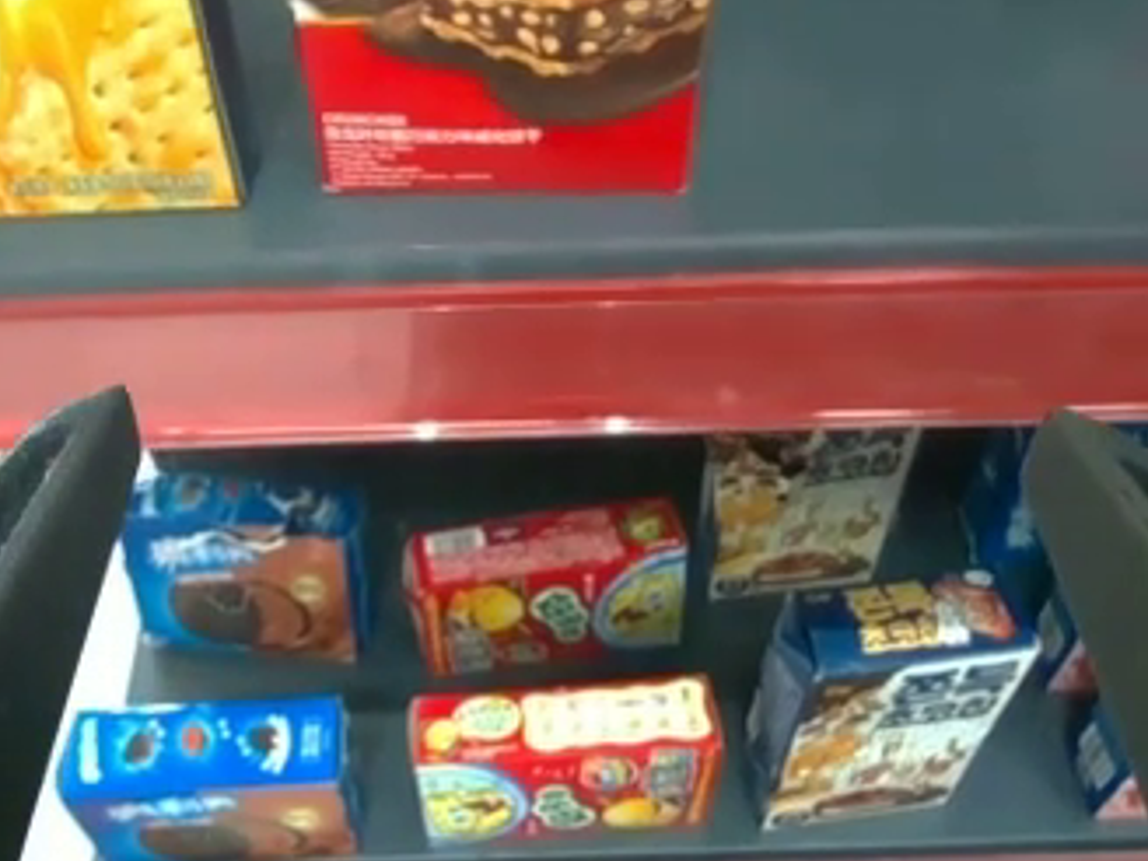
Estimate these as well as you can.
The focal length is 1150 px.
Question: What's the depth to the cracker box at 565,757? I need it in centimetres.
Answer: 50

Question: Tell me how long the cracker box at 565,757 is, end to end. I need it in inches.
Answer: 5

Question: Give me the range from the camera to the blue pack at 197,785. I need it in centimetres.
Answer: 49

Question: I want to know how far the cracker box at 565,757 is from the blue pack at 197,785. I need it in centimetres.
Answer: 16

